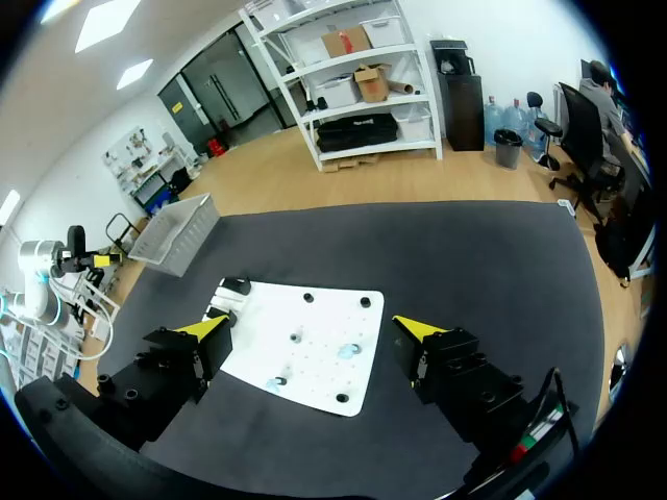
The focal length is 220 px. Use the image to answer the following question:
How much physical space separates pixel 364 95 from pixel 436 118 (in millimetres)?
579

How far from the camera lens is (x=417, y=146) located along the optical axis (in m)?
1.566

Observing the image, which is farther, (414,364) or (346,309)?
(346,309)

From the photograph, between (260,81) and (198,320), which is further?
(260,81)

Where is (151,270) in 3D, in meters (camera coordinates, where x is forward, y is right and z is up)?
(0.572, -0.553, -0.089)

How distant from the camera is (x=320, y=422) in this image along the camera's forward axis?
7.48 inches

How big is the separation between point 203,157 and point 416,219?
5.206 metres

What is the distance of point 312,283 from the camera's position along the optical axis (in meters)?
0.326

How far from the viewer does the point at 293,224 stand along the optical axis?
1.440 feet

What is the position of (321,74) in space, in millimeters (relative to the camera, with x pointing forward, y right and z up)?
(1588, 20, 1549)

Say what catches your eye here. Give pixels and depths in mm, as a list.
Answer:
- board (313, 350): 252 mm

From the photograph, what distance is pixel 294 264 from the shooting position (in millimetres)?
365

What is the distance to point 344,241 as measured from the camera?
14.15 inches

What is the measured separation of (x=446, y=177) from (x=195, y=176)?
14.900ft

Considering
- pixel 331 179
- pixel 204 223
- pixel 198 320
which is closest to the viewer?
pixel 198 320

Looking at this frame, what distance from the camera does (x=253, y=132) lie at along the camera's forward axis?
3776 mm

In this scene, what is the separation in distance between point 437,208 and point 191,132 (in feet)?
16.642

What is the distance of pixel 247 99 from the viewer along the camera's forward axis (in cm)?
317.9
